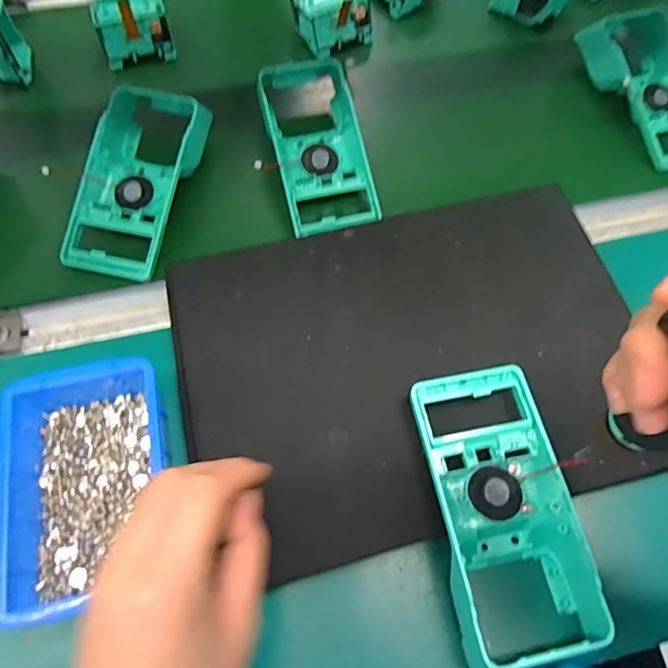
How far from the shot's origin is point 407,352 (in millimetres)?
386

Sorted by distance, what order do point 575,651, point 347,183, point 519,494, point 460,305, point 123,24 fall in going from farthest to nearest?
point 123,24 → point 347,183 → point 460,305 → point 519,494 → point 575,651

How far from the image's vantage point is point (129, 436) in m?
0.366

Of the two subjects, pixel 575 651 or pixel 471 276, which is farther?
pixel 471 276

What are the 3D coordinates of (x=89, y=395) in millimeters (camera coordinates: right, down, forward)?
(-178, 45, 375)

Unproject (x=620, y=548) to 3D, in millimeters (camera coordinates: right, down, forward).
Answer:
(195, 146, 350)

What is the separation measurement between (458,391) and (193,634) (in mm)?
217

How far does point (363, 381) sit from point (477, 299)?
0.370 ft

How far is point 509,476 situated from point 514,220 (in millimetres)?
211

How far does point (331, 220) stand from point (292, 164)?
0.226ft

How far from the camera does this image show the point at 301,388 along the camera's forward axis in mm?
369

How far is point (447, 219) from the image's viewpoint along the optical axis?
43.9 centimetres

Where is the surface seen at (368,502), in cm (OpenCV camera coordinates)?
(2.3, 11.2, 34.1)

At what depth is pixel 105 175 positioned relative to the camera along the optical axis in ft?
1.501

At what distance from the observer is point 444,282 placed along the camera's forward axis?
0.409m

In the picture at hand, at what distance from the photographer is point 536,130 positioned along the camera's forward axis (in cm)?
54.0

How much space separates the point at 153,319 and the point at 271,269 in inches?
4.24

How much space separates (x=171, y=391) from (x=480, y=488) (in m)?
0.234

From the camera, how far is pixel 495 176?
0.552m

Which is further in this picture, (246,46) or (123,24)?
(246,46)

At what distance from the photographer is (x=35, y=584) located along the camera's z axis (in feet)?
1.024

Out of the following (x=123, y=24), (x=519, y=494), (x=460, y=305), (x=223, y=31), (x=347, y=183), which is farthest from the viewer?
(x=223, y=31)

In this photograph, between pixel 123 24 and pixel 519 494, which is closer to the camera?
pixel 519 494
